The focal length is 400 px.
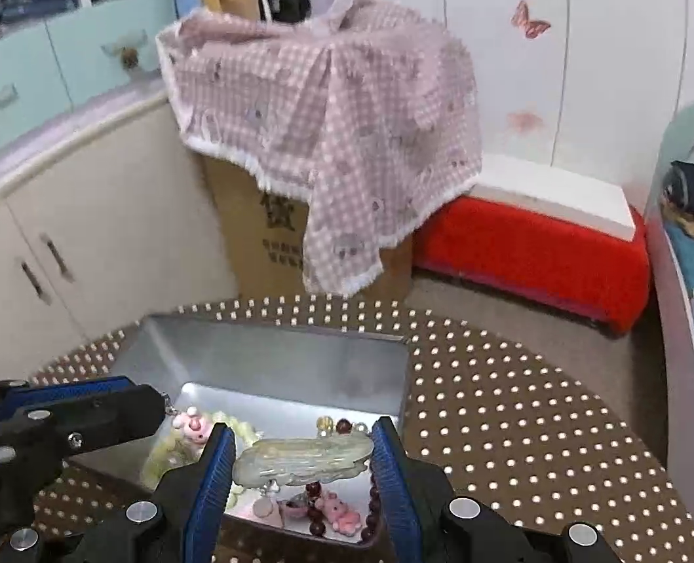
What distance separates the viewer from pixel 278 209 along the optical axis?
96.2 centimetres

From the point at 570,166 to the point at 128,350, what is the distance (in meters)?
1.444

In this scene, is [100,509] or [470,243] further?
[470,243]

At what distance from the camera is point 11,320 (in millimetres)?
591

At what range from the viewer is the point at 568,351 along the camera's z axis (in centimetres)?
112.9

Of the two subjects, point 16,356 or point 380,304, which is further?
point 16,356

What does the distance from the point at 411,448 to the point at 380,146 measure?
2.318ft

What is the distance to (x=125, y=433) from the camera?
109 mm

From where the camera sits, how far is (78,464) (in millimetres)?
134

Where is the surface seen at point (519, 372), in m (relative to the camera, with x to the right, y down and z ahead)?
(0.111, 0.054, 0.238)

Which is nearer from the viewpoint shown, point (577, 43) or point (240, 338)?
point (240, 338)

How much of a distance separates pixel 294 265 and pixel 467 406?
0.872 m

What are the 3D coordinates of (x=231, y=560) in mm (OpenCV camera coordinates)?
(-54, 136, 158)

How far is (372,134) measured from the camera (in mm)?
773

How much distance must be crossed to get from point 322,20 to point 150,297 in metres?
0.996

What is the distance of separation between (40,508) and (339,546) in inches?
8.15

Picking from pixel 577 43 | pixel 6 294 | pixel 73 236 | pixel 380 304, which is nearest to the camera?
pixel 380 304

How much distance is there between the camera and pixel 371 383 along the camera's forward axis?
199mm

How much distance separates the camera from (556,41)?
0.990 metres

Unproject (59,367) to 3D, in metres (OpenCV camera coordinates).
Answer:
(-0.233, 0.064, 0.264)

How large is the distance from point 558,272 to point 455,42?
0.738 m

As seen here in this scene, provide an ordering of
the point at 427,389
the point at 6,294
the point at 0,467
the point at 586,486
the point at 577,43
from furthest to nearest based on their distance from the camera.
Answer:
the point at 577,43 > the point at 6,294 > the point at 427,389 > the point at 586,486 > the point at 0,467

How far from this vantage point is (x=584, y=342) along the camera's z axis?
1.149 metres
